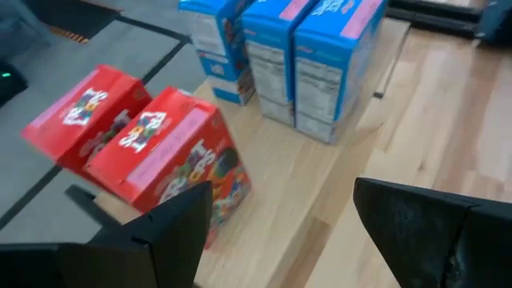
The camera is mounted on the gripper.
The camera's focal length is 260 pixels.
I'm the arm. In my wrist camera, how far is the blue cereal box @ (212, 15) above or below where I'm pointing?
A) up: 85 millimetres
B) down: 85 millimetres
A
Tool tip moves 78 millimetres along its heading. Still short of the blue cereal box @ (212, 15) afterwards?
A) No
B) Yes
B
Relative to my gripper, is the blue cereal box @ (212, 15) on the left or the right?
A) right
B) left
B
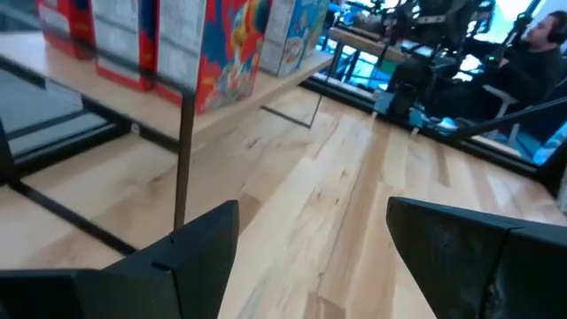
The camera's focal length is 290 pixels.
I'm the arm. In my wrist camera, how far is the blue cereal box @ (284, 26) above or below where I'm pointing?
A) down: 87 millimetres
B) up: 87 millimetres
B
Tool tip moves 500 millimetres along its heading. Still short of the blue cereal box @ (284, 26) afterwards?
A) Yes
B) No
B
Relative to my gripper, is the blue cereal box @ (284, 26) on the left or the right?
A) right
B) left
B
